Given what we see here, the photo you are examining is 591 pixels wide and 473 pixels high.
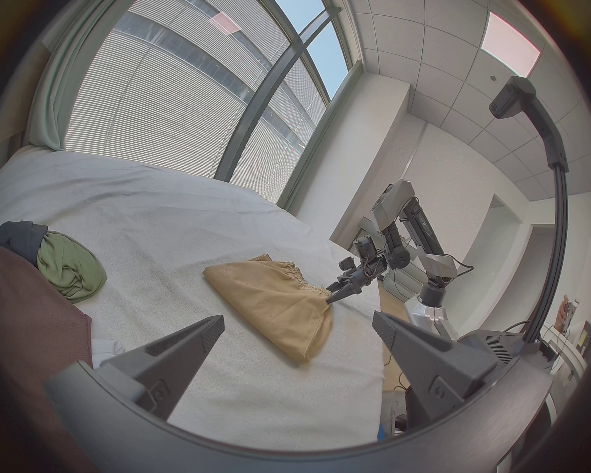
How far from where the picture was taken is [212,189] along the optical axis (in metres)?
0.901

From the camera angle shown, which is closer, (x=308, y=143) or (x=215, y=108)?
(x=215, y=108)

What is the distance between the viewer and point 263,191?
1.963 m

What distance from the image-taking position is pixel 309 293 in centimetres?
38.2

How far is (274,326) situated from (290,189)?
2.054 meters

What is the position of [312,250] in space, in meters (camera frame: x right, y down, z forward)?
(0.083, 0.069, 0.784)

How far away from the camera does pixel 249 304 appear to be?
0.260 m

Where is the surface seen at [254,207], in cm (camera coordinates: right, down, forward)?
(-26.5, -19.2, 101.6)

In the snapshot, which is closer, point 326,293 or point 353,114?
point 326,293

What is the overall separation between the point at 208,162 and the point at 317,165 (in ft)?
4.675

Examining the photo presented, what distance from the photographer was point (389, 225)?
38.6 cm

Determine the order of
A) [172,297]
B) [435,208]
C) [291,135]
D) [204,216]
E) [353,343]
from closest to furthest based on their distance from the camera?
[172,297] → [353,343] → [204,216] → [291,135] → [435,208]

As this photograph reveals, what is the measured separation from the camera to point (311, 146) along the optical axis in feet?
6.390

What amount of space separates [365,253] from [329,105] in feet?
7.764

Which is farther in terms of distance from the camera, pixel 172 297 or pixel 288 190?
pixel 288 190

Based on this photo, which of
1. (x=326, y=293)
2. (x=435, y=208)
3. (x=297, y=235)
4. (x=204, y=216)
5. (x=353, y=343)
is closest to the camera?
(x=353, y=343)

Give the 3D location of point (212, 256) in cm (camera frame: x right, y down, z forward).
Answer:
(-20.3, 4.9, 36.3)

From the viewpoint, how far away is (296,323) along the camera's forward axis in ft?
0.859

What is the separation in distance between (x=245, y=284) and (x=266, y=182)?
5.938ft

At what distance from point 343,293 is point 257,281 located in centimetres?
21.0

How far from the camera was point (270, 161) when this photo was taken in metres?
1.775

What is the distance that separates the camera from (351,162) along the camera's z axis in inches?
76.73

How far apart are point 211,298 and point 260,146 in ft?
5.468
